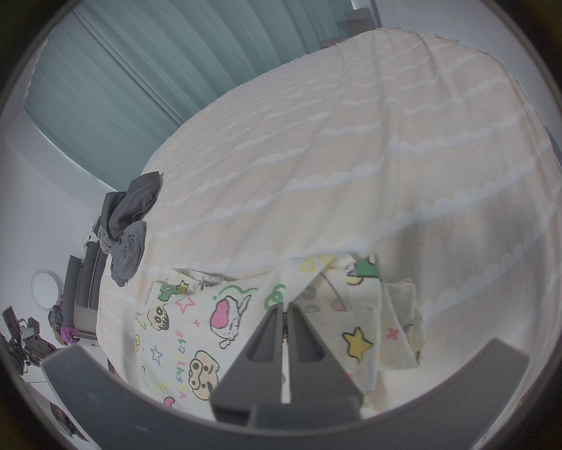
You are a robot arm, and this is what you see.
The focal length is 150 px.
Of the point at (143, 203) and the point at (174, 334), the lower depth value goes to the point at (174, 334).
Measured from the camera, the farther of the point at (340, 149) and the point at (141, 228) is the point at (141, 228).
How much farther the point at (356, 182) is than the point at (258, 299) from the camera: 1.9in.
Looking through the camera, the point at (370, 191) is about 5.3in away.
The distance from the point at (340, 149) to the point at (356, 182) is 2.2in.
